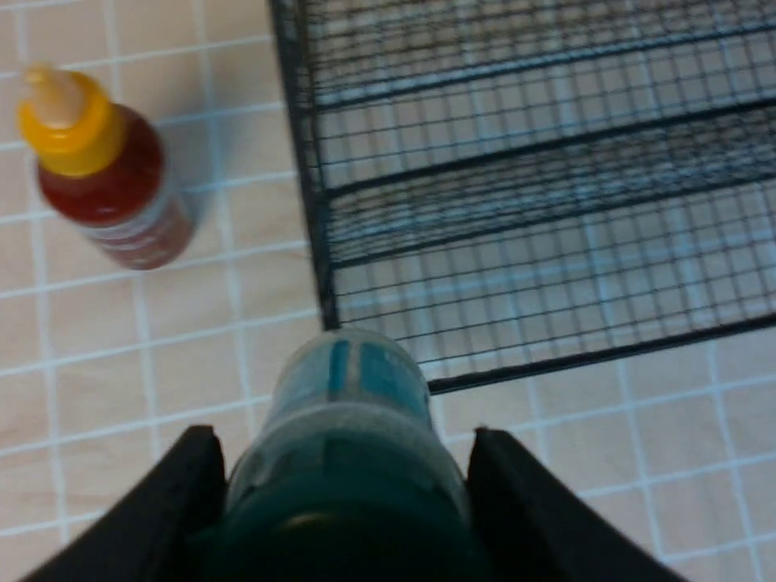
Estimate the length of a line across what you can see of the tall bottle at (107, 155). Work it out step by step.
Real size ~ 5.0 cm
Edges: (58, 213), (141, 117)
Size in pixels = sqrt((141 - 58)**2 + (213 - 117)**2) = 127 px
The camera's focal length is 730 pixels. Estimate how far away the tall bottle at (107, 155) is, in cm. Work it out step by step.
Depth = focal length * real size / size in pixels = 730 * 5.0 / 127 = 28.7 cm
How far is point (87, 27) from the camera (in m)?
0.399
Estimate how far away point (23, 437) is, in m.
0.362
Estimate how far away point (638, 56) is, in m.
0.411
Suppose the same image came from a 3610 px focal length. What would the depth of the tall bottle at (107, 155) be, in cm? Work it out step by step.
Depth = focal length * real size / size in pixels = 3610 * 5.0 / 127 = 142.1 cm
